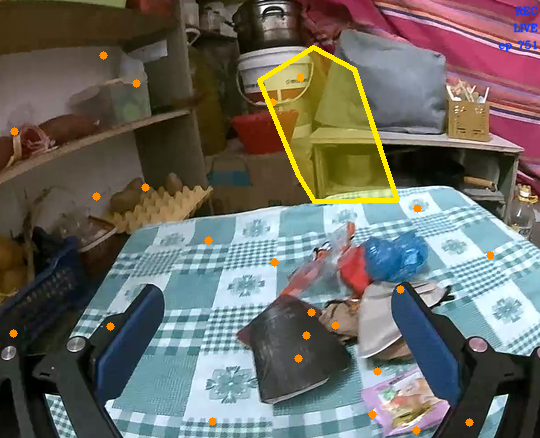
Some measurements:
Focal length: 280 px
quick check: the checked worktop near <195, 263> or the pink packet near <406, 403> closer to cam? the pink packet
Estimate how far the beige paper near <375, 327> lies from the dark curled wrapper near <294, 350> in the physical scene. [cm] roughly 7.1 cm
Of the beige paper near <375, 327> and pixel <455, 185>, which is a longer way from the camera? pixel <455, 185>
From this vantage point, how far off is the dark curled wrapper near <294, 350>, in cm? roughly 20.0 cm
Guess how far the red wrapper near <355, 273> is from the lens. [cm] roughly 29.8 cm
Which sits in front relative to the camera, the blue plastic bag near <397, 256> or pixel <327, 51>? the blue plastic bag near <397, 256>
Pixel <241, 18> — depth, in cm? roughly 86.7 cm
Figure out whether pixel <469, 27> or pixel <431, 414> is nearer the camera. pixel <431, 414>
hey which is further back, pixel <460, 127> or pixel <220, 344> pixel <460, 127>
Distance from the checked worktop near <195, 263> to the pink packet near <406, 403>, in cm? roughly 34.8 cm
